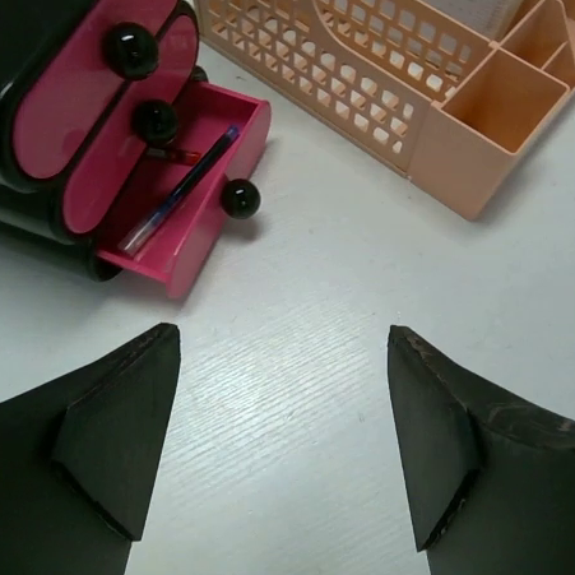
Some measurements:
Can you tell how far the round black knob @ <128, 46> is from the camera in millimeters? About 270 mm.
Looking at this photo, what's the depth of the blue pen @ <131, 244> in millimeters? The blue pen @ <131, 244> sits about 375 mm away.
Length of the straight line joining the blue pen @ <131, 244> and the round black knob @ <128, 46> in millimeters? My estimate is 149 mm.
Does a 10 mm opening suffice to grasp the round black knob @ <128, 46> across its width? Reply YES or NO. NO
